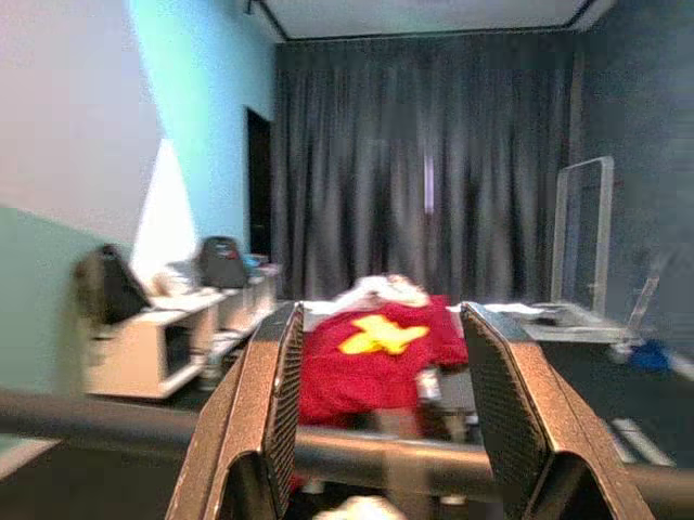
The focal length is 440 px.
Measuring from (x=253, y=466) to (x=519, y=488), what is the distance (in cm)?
4.5

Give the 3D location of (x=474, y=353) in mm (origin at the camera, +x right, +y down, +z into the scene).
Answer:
(30, 23, 102)

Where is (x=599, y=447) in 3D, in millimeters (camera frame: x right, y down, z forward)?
(38, 29, 66)

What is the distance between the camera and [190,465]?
65 millimetres

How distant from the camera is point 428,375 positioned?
3.637 ft

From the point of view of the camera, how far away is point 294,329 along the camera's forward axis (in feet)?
0.315

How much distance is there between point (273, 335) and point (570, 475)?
0.184 ft

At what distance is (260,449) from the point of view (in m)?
0.068

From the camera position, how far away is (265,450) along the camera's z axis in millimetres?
68

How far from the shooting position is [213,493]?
0.201 feet

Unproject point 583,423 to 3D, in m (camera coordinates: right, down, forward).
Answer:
(0.038, 0.027, 0.069)

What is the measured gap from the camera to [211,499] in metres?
0.061

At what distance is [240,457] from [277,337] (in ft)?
0.085

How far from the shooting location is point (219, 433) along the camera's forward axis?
0.229ft

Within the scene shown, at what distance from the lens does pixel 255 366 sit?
0.081m
